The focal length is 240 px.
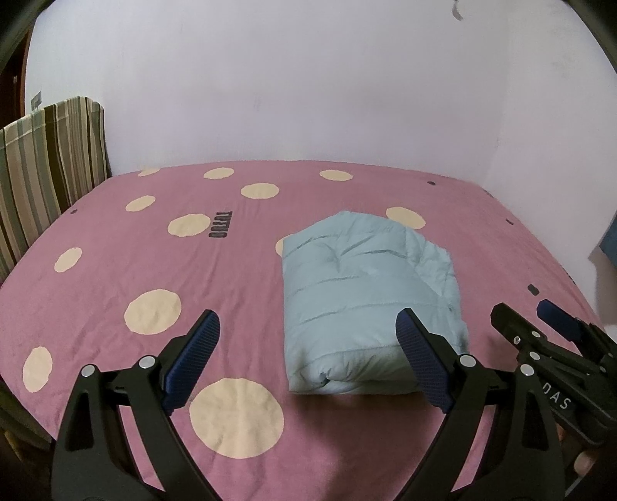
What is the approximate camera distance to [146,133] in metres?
0.73

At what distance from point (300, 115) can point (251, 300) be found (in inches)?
27.19

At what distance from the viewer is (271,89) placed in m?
0.67

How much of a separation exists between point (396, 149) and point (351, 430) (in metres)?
0.89

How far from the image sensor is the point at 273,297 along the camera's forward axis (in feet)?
1.08

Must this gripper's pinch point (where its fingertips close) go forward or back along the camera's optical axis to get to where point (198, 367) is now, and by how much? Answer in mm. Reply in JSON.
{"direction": "back", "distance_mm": 48}

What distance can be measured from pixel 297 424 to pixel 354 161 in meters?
0.84

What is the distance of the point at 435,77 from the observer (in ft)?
1.96

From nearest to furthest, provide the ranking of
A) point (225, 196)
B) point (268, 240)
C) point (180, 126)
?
1. point (268, 240)
2. point (225, 196)
3. point (180, 126)

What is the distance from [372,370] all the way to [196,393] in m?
0.19

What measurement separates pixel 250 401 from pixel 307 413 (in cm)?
6.0

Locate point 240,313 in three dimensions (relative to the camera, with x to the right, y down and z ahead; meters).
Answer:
(-0.091, 0.084, 0.300)

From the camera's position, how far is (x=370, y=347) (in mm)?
191

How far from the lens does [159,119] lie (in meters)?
0.70

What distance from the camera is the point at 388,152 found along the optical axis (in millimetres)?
806

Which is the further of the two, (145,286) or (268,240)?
(268,240)

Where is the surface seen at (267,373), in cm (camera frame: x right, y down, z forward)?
(-4.5, 13.7, 23.4)

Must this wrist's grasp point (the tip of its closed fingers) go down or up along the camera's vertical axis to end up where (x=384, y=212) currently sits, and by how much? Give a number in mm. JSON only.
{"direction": "up", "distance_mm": 130}

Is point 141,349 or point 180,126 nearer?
point 141,349

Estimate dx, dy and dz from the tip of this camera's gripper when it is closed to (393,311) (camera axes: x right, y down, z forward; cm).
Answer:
(8.7, 2.6, 9.1)

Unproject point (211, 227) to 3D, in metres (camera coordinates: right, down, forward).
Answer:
(-0.206, -0.050, 0.468)

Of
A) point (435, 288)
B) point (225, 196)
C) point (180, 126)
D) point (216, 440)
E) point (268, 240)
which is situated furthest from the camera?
point (180, 126)

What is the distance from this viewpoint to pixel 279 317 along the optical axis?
11.89 inches

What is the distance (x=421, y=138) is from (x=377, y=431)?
3.033 ft

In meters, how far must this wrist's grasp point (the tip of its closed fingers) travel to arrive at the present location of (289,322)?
0.12

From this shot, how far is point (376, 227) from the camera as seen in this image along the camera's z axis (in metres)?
0.35

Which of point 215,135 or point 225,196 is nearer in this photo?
point 225,196
